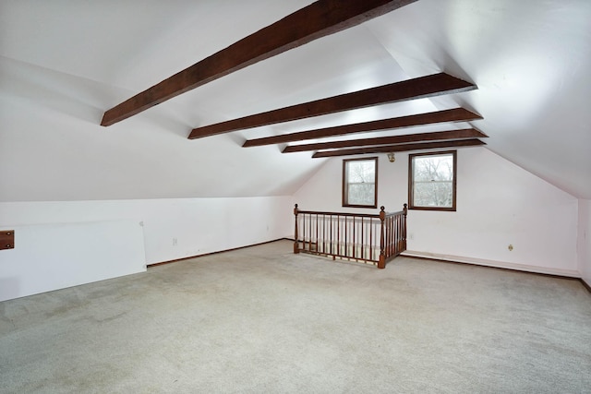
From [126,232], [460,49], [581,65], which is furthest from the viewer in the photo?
[126,232]

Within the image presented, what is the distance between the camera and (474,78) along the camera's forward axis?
1.89 metres

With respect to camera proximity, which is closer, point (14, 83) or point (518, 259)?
point (14, 83)

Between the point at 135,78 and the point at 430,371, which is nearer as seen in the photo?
the point at 430,371

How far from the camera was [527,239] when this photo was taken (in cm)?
475

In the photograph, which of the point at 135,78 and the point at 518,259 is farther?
the point at 518,259

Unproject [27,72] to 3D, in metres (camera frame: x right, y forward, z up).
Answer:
(-2.31, 2.43, 1.08)

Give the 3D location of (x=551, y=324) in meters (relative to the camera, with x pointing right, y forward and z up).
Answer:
(2.58, 2.83, -1.28)

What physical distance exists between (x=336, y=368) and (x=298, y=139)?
3110mm

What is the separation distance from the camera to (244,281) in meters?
4.14

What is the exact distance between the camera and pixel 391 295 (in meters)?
3.59

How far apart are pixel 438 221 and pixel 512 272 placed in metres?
1.40

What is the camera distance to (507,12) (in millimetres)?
1021

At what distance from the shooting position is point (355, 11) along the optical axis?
1.18m

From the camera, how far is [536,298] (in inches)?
139

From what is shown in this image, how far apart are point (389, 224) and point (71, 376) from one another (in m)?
4.68

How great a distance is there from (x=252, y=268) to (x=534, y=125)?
13.6 ft

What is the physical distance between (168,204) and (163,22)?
3.91 meters

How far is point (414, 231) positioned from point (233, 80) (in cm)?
472

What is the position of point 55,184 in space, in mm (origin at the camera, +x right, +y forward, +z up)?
(-3102, 3648, 167)

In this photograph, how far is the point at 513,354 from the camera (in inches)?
90.5

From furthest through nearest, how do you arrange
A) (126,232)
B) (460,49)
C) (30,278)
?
(126,232) > (30,278) > (460,49)

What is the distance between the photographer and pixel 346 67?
249 cm
